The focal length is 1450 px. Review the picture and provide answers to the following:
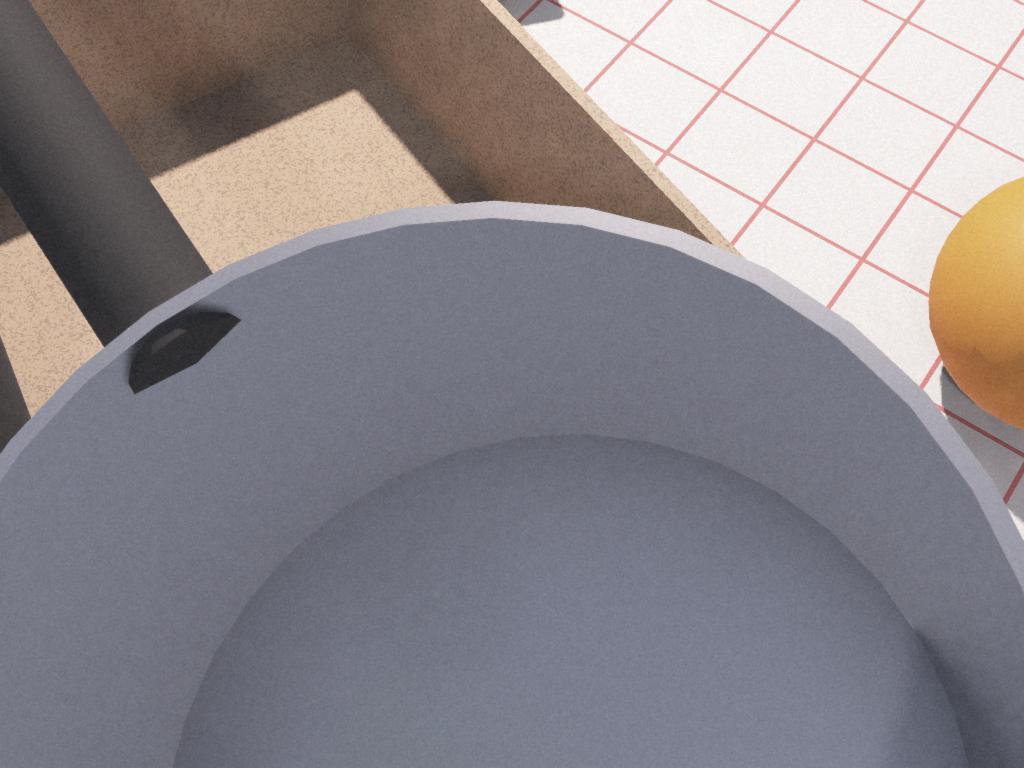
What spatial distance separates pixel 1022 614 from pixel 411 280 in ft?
0.361

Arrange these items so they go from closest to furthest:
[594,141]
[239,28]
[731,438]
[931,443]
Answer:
[931,443]
[731,438]
[594,141]
[239,28]

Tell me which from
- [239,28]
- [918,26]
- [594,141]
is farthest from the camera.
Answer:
[918,26]

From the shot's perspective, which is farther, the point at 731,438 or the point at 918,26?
the point at 918,26

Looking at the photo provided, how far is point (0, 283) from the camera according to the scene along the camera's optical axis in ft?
1.422

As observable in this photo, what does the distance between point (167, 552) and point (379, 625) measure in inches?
1.94

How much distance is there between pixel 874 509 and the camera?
0.820 ft

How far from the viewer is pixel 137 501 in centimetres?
25.7

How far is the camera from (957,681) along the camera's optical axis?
255mm

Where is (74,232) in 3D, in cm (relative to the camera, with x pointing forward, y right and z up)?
(23.7, -7.1, 2.5)

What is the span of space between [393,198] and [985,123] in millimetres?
213

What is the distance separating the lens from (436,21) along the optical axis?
1.449 ft

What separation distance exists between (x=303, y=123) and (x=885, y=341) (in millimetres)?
201

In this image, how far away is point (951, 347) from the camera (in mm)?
415

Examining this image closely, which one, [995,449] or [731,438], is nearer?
[731,438]

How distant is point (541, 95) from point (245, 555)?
173 mm

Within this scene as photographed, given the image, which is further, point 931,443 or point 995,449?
point 995,449

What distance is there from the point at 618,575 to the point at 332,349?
0.256ft

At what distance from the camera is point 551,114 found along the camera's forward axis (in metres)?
0.409

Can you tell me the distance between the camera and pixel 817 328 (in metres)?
0.208

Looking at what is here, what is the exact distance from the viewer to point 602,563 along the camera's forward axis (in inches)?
11.60

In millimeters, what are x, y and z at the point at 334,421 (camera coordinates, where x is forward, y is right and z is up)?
(281, -34, -7)

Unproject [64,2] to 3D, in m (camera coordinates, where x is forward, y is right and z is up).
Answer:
(0.419, -0.129, 0.110)
